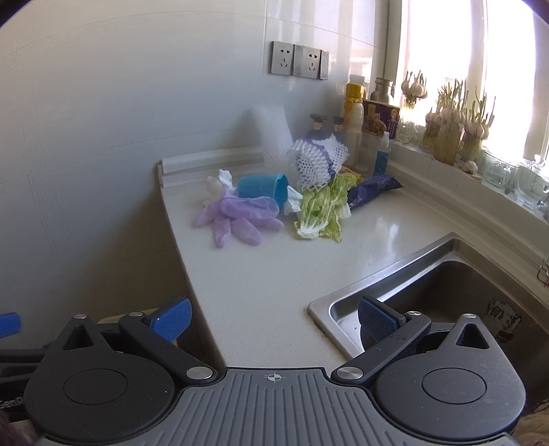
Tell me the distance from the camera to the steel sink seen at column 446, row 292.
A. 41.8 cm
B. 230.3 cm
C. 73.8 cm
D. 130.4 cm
A.
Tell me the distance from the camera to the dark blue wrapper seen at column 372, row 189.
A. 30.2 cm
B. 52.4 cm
B.
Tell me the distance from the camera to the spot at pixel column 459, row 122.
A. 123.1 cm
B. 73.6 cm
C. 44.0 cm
C.
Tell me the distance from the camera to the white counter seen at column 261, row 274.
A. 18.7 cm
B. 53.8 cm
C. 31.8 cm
C.
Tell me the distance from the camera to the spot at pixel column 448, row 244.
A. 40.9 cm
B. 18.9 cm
A.
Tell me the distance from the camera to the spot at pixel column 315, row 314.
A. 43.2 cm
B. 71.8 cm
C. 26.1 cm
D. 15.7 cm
C.
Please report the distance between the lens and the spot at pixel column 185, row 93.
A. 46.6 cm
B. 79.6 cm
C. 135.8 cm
A.
